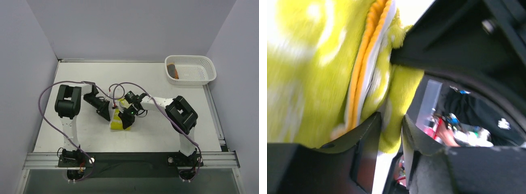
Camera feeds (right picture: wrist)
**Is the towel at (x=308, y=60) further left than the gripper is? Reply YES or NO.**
YES.

